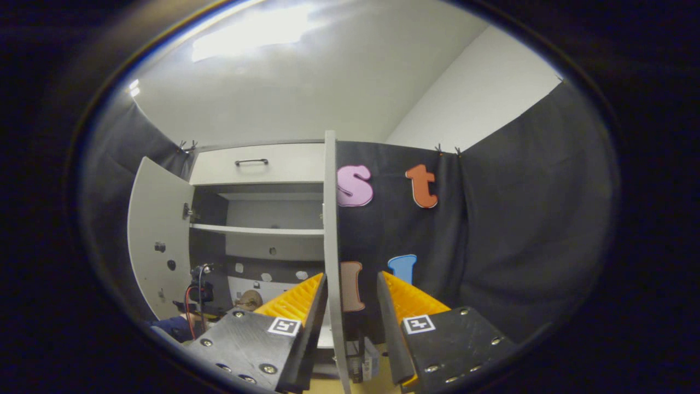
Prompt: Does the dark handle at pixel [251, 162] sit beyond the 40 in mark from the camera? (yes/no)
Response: No

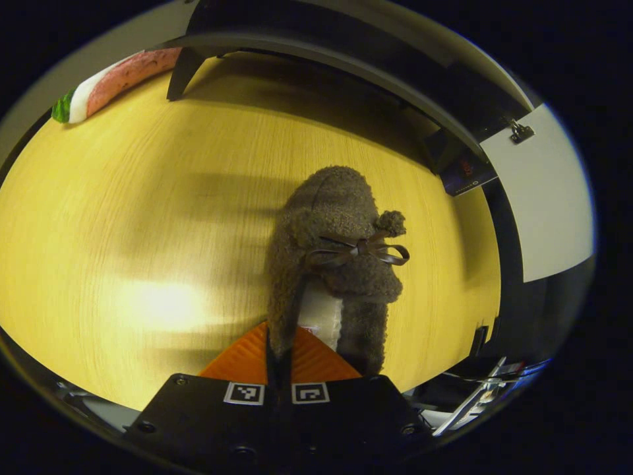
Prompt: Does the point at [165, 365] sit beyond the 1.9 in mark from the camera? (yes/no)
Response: Yes

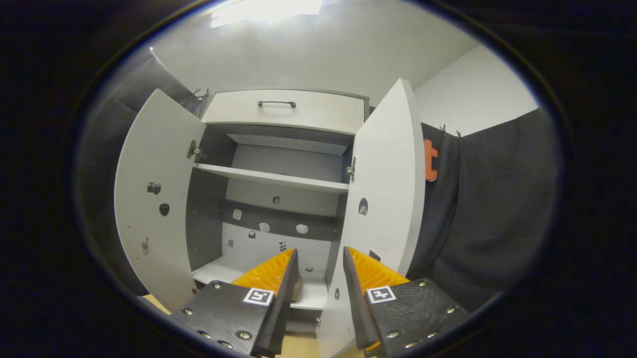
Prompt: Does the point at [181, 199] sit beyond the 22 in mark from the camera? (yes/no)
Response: No

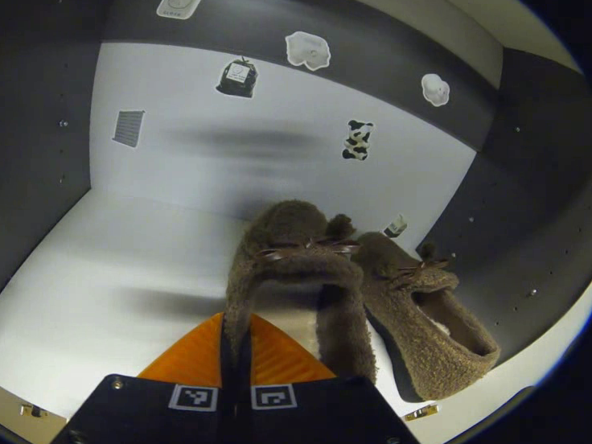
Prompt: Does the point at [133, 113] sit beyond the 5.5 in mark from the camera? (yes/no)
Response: Yes

